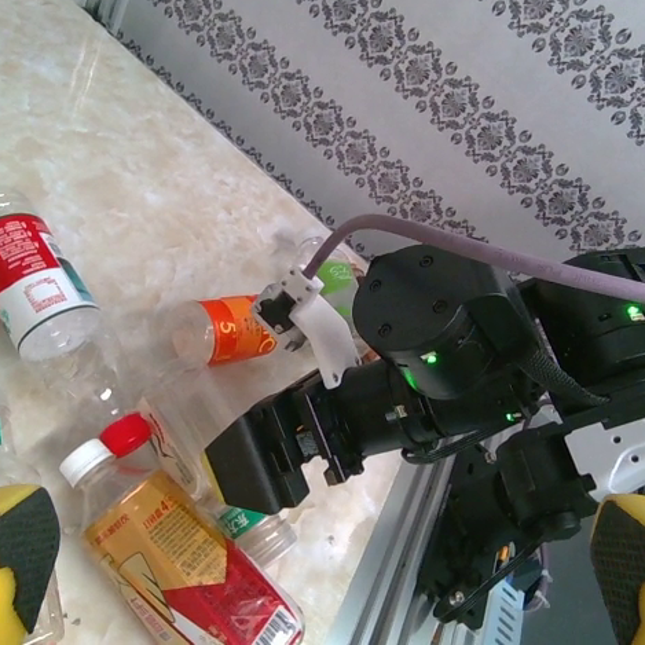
Looking through the back of a transparency of this image, is the red-label bottle near (25, 279) on the right or left of the orange-label bottle near (226, 329)?
Options: left | right
right
Explaining to a person looking back at the camera: is the orange-label bottle near (226, 329) on their left or right relative to the red-label bottle near (25, 279)?
Options: left | right
left
